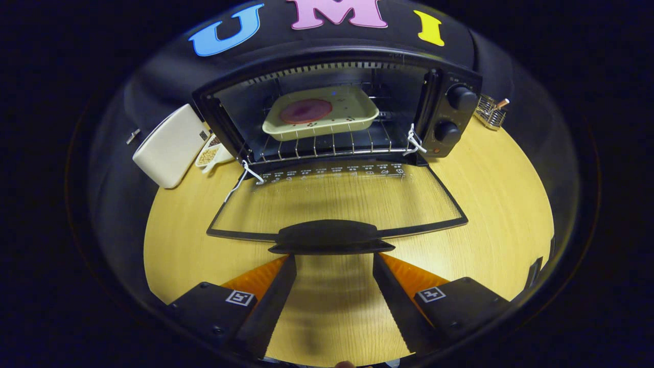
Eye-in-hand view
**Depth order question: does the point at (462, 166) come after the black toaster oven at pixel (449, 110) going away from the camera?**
yes

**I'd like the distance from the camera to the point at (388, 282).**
96 millimeters from the camera.

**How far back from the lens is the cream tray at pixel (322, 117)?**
About 207 millimeters.

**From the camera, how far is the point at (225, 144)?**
It's about 203 millimeters away.

